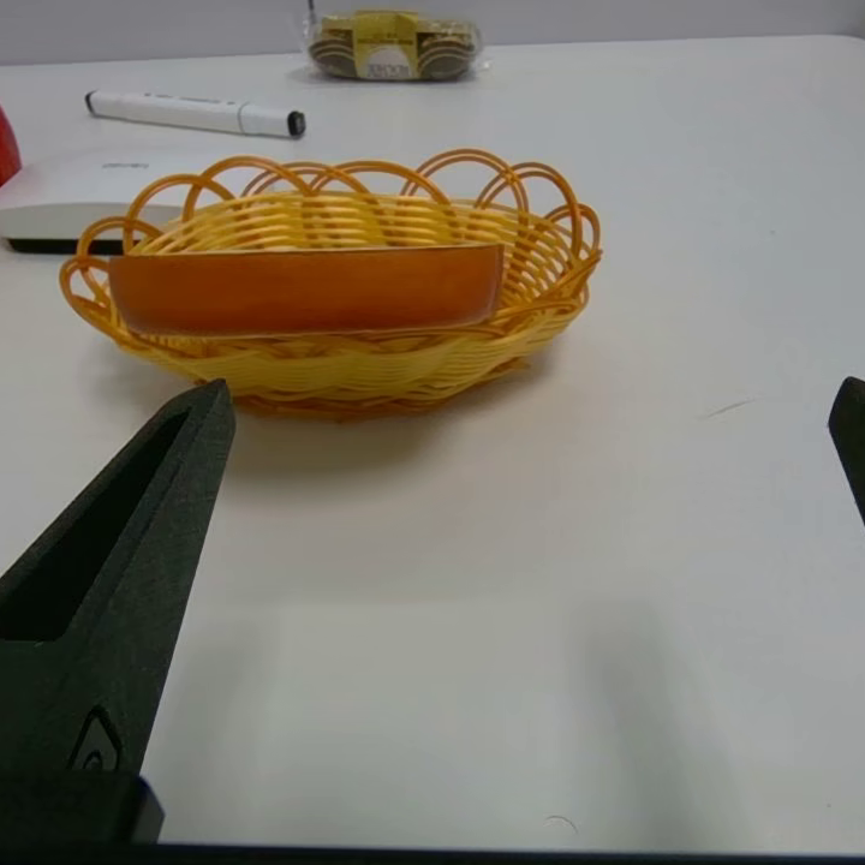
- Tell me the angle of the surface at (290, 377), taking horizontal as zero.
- 57°
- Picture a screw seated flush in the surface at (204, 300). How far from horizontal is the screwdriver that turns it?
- 25°
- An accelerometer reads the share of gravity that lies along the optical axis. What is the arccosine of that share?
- 47°
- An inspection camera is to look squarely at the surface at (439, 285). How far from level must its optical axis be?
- 20°
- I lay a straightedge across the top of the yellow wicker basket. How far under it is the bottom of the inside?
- 0.053 meters
